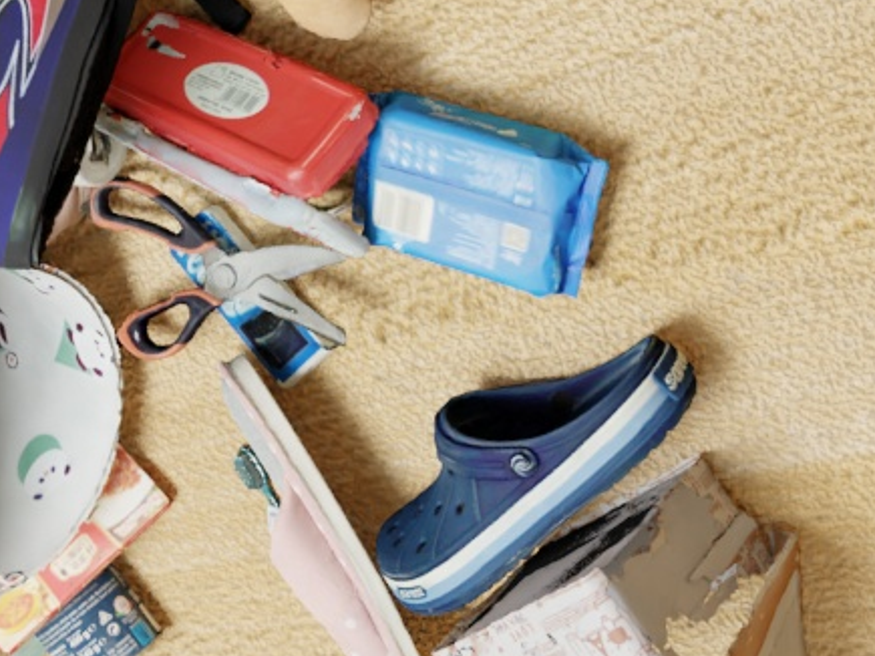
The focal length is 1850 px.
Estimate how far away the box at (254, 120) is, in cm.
113.3
